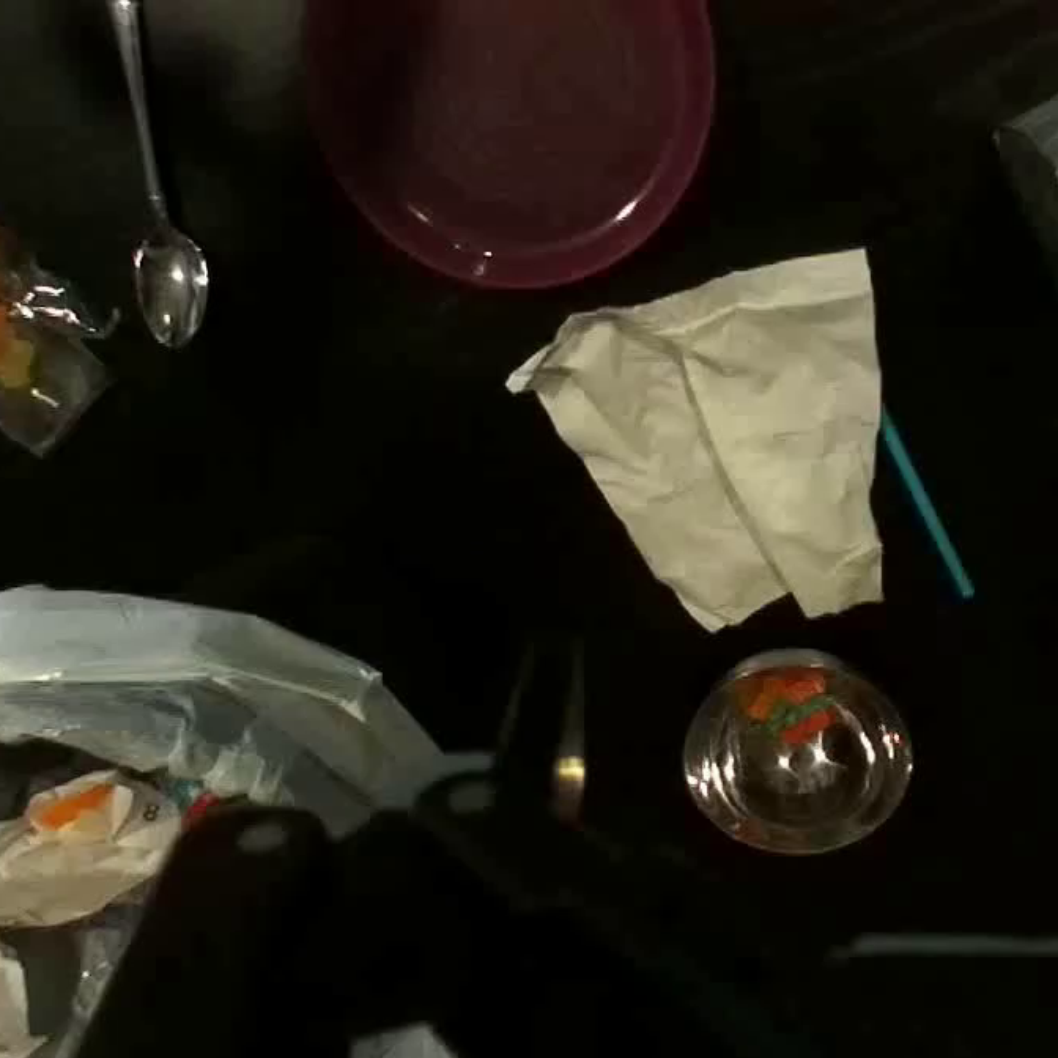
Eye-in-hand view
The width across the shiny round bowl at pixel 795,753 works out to 4.7 inches.
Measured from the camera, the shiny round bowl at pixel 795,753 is 25.8 inches away.
